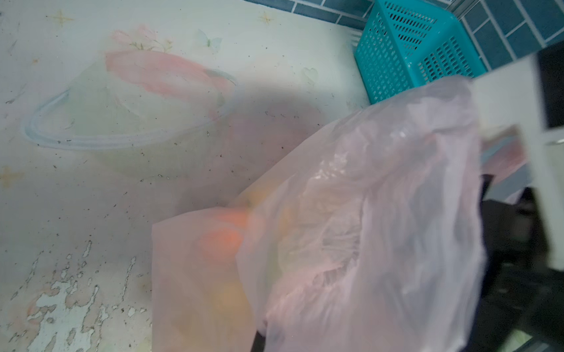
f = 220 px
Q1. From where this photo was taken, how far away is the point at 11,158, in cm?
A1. Around 22.5 cm.

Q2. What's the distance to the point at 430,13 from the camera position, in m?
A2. It's 0.557 m away.

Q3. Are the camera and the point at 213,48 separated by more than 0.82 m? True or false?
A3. False.

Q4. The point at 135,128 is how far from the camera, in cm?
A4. 28.9 cm, roughly.

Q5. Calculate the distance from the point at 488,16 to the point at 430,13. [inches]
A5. Estimated: 7.4 in.

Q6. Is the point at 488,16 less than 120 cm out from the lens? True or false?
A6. True.

